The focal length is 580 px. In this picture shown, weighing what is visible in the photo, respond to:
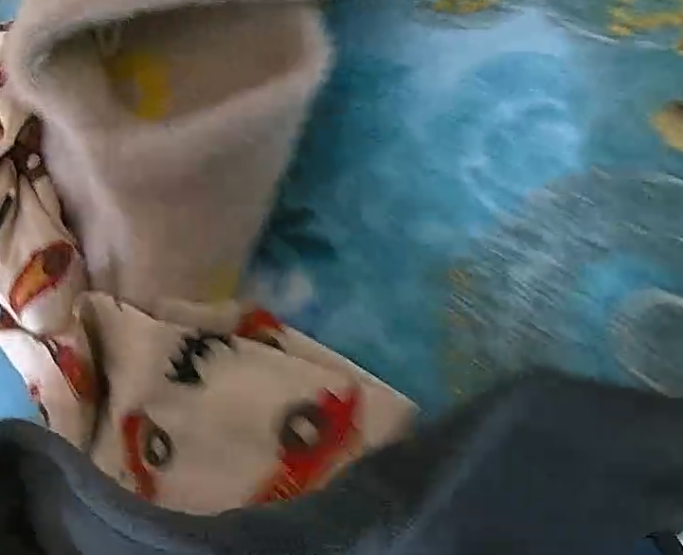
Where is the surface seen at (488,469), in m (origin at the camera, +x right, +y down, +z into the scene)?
(0.047, 0.062, 0.177)

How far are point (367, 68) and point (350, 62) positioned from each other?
12mm

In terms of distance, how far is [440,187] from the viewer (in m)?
0.254

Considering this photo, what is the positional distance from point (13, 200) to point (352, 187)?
190 mm

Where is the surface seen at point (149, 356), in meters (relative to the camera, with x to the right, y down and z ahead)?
(-0.083, 0.031, 0.238)

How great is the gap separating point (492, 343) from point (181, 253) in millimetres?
141

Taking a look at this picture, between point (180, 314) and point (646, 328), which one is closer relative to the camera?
point (646, 328)

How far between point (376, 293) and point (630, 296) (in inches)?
4.21

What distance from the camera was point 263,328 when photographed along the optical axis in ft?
0.817

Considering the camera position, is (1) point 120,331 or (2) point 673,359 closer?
(2) point 673,359

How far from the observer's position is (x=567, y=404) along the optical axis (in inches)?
6.79

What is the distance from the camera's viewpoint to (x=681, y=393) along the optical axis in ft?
0.583

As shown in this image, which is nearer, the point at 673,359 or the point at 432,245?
the point at 673,359

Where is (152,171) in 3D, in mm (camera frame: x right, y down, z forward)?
(-81, -47, 237)

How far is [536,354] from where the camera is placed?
0.210m

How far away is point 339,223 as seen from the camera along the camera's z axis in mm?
272

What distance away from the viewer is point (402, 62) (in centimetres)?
28.0

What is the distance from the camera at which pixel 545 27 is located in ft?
0.807

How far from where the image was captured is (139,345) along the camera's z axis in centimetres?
24.1

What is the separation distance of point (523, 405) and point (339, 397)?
69 millimetres

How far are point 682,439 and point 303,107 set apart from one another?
189 millimetres
